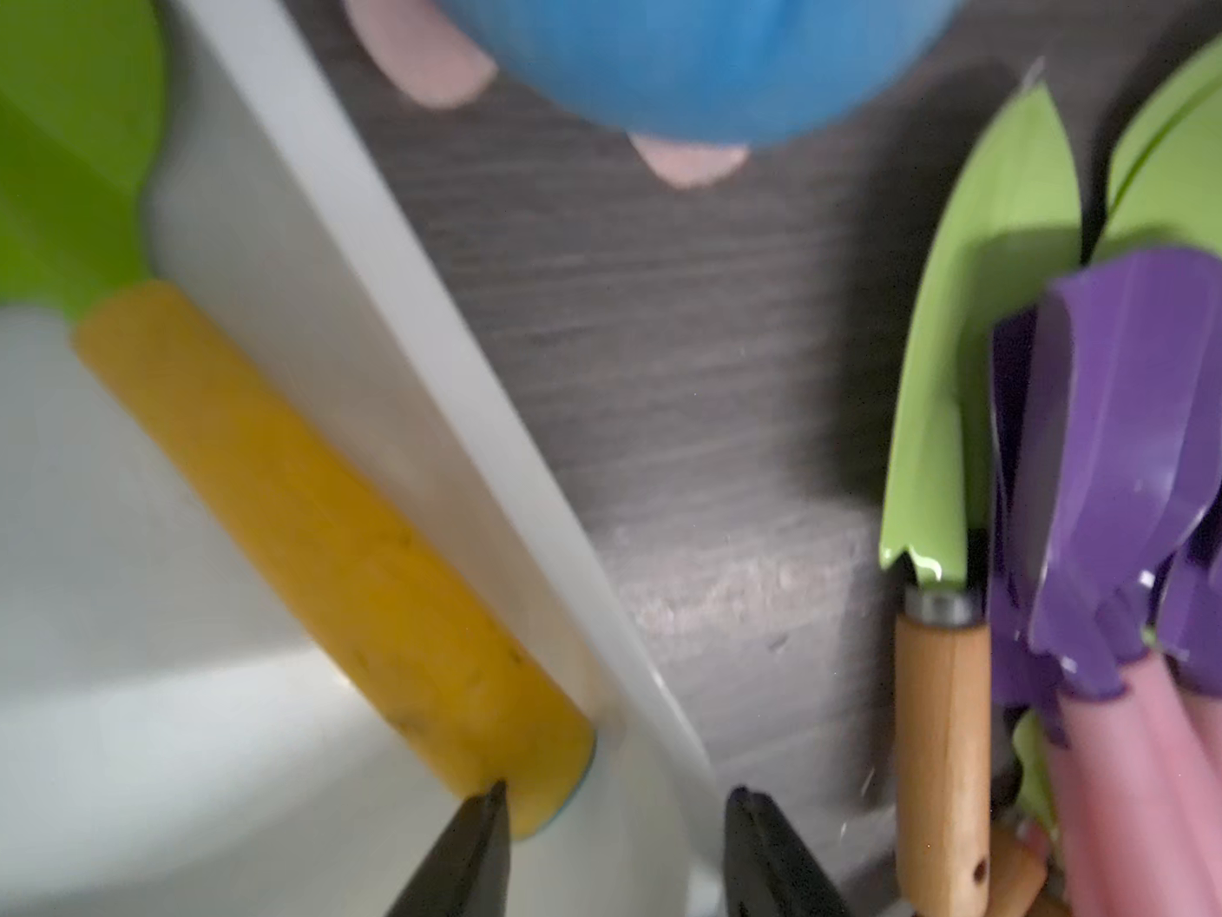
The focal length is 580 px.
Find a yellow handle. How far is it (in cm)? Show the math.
Position in the image: (385, 605)
Opposite edges: (109, 297), (562, 804)
Span in the image = √((562 − 109)² + (804 − 297)²) = 680 px
Actual span ≈ 9.6 cm
Depth = focal length × actual span / span in the image = 580 × 9.6 / 680 = 8.2 cm
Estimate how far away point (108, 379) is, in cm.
8.3
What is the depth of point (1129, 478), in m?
0.142
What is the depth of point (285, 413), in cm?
8.4
